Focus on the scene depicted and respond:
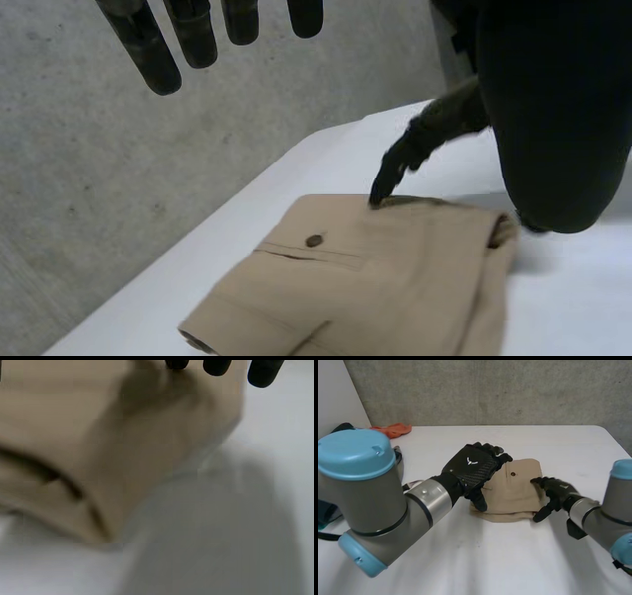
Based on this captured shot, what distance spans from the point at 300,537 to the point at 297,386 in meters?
0.288

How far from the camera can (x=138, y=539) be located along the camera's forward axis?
0.433 feet

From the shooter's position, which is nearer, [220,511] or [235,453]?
[220,511]

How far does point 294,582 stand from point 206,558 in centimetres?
3.3

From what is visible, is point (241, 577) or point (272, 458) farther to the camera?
point (272, 458)

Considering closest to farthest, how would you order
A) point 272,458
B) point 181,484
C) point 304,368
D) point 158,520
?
point 158,520 → point 181,484 → point 272,458 → point 304,368

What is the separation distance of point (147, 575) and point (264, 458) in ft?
0.417

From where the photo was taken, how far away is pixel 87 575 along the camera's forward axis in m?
0.113

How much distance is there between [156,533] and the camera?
5.38 inches

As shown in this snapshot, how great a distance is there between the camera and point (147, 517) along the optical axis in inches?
5.74

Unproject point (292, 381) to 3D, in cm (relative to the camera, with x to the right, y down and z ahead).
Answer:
(16.5, -11.9, 39.7)

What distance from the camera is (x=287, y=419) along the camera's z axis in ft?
0.895

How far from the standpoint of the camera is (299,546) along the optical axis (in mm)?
138

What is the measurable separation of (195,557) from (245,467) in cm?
8.8

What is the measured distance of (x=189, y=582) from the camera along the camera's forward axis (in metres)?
0.115

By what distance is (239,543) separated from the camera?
0.446 feet

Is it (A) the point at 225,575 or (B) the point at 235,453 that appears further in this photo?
(B) the point at 235,453

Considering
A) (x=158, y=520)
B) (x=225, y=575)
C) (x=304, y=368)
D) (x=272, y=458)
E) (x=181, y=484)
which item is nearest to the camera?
(x=225, y=575)

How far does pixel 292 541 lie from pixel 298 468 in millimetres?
74

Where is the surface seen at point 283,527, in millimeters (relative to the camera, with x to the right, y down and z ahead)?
(57, 23, 148)

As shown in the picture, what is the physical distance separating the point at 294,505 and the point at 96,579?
0.358 ft

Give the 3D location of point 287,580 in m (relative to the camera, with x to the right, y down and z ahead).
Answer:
(0.048, 0.039, 0.121)

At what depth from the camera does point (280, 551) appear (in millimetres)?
134
